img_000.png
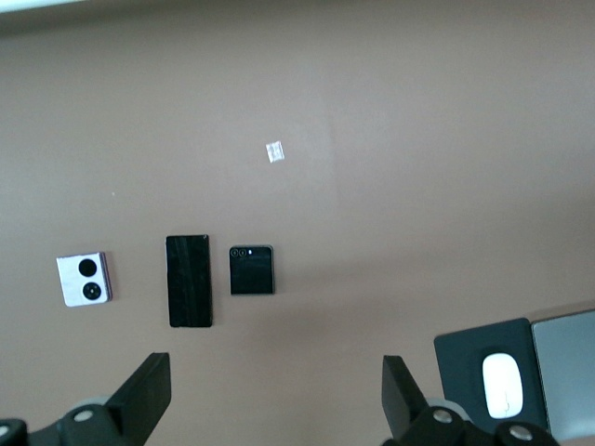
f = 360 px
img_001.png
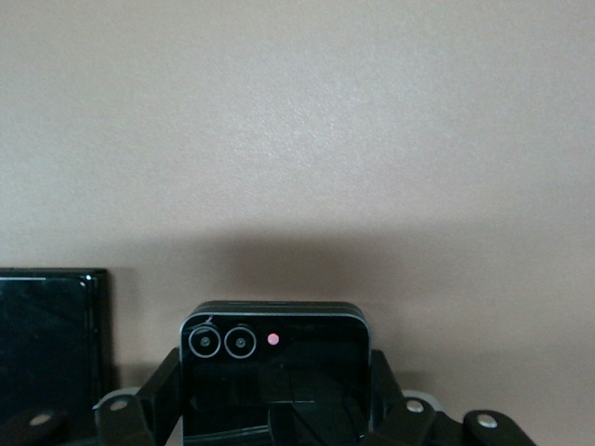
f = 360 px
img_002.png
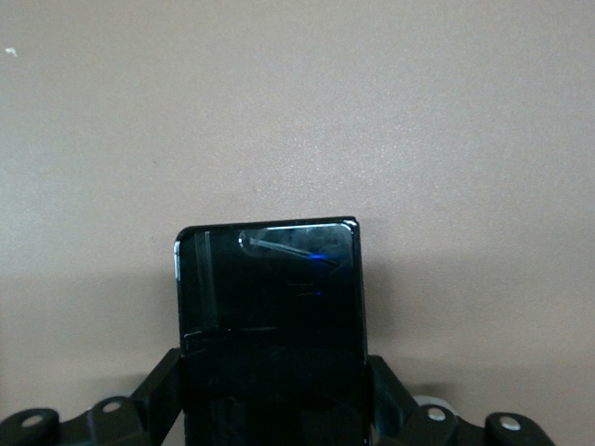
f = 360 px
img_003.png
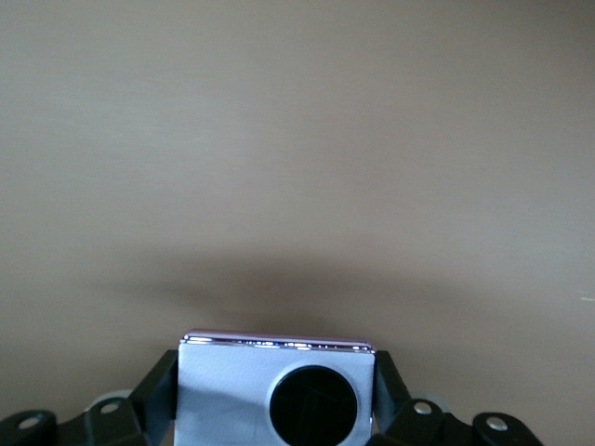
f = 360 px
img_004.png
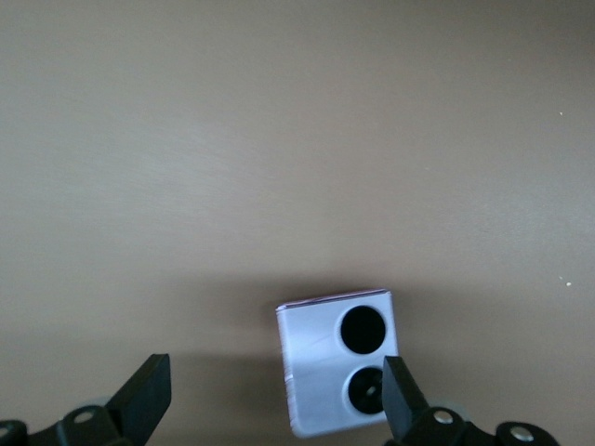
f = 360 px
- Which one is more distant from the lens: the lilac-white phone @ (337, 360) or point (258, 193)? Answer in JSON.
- {"estimate": "point (258, 193)"}
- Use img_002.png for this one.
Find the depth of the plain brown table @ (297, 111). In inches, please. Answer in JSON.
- {"estimate_in": 5.7}
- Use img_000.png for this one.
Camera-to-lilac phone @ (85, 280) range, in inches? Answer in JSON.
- {"estimate_in": 23.8}
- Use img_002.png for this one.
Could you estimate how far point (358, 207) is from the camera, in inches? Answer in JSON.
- {"estimate_in": 5.7}
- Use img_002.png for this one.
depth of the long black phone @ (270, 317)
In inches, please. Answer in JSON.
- {"estimate_in": 5.2}
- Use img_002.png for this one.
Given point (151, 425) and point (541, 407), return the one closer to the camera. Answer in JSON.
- {"estimate": "point (151, 425)"}
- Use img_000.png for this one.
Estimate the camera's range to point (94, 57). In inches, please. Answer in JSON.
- {"estimate_in": 22.8}
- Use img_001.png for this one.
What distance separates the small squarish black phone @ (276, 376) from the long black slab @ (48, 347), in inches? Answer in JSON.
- {"estimate_in": 3.6}
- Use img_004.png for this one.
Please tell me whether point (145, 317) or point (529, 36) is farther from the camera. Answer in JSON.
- {"estimate": "point (529, 36)"}
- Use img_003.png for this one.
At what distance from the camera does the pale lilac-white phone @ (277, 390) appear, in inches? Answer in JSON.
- {"estimate_in": 5.1}
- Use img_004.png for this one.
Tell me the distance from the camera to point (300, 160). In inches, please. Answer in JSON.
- {"estimate_in": 9.8}
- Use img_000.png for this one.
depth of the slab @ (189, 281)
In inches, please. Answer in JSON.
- {"estimate_in": 23.7}
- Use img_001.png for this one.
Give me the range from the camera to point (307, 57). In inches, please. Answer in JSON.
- {"estimate_in": 5.5}
